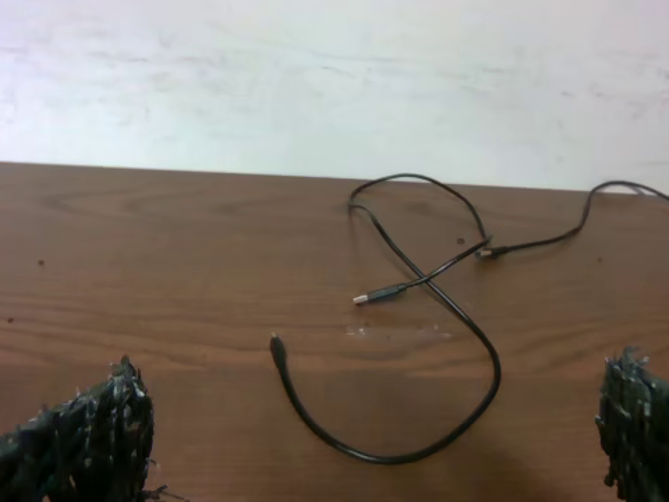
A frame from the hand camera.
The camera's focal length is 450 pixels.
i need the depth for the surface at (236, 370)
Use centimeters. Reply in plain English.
From the lens, the surface at (236, 370) is about 32.4 cm away.
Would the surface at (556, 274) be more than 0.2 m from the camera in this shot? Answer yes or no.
Yes.
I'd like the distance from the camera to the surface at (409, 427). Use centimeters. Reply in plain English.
The depth of the surface at (409, 427) is 28.3 cm.
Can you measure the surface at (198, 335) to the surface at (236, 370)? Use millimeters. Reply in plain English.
The segment joining the surface at (198, 335) and the surface at (236, 370) has a length of 51 mm.
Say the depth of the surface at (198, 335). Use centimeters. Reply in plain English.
The camera is separated from the surface at (198, 335) by 35.6 cm.
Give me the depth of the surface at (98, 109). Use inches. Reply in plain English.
The surface at (98, 109) appears at a camera distance of 22.6 in.
